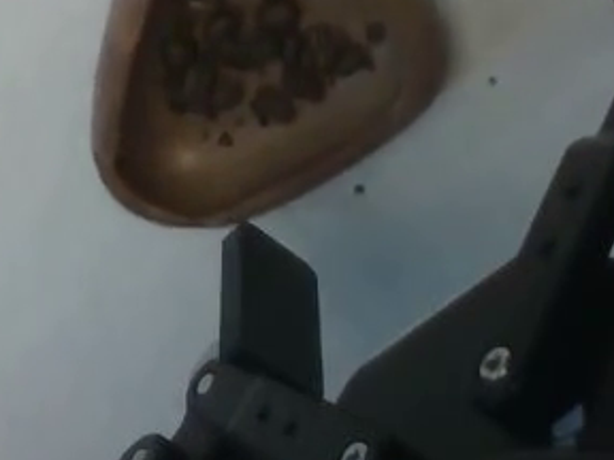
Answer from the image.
[request] Give me the range from the camera to point (318, 3). In millimeters, please. Just the number.
[reply] 307
[request] So how far away from us is point (15, 109) in this picture (millimeters)? Just the number.
[reply] 334
[request] What's the z-distance of point (99, 62) from the camera (millimeters)? Just the number.
[reply] 311
[request] What's the distance to point (11, 256) from the camera position (millimeters)? Just the number.
[reply] 362
[request] How far off is point (278, 228) from whoever took this picture (millimeters)? Just the number.
[reply] 346
[request] Depth reading at point (60, 92) (millimeters)? Just the number.
[reply] 330
[request] Give me the range from the camera to point (37, 226). In millimeters, please. Just the number.
[reply] 355
